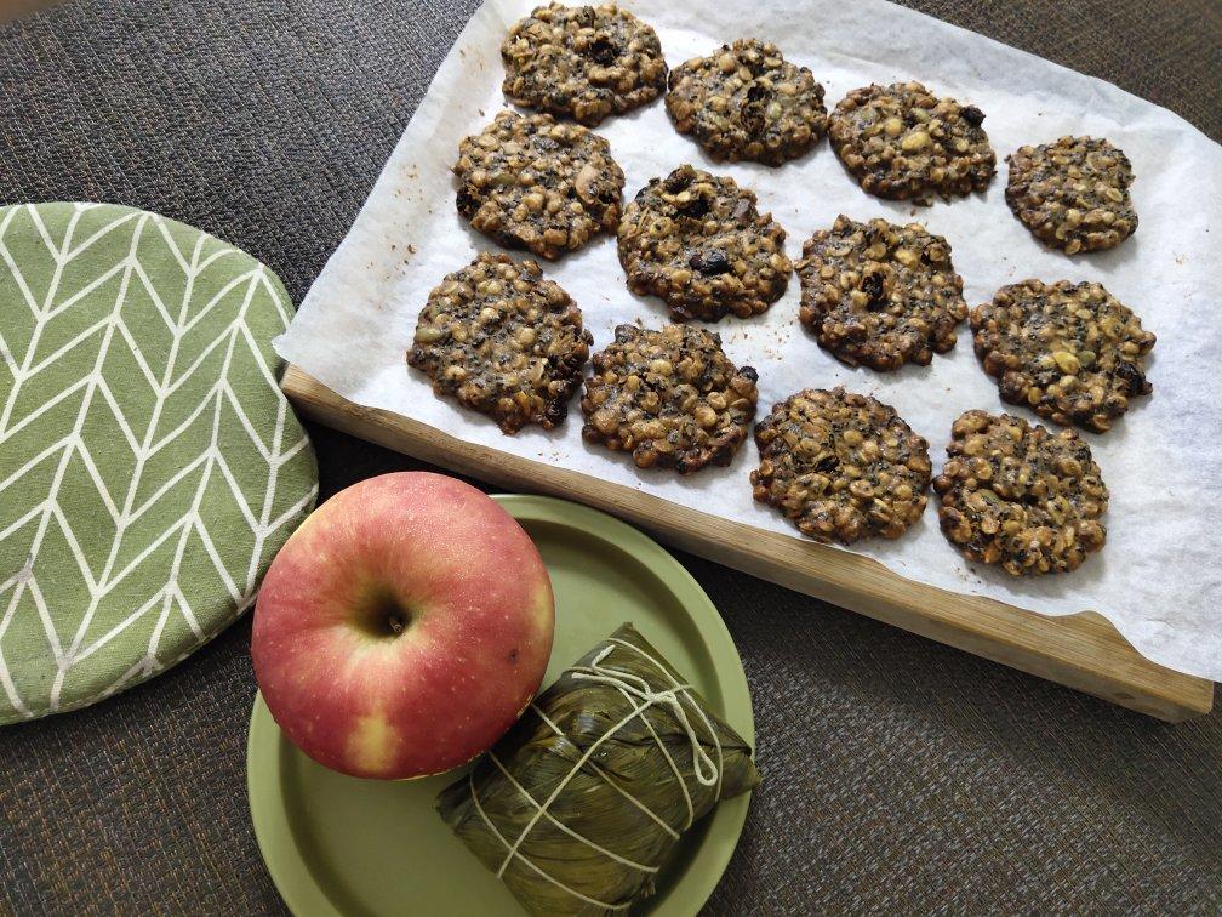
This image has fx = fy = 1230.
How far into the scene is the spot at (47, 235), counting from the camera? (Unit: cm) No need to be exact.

44cm

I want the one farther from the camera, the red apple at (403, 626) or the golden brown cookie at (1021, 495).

the golden brown cookie

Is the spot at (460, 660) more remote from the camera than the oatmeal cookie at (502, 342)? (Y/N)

N

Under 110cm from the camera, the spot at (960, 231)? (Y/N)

Y

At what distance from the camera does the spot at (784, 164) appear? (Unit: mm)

469mm

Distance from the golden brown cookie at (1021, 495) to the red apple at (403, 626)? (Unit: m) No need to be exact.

0.21m

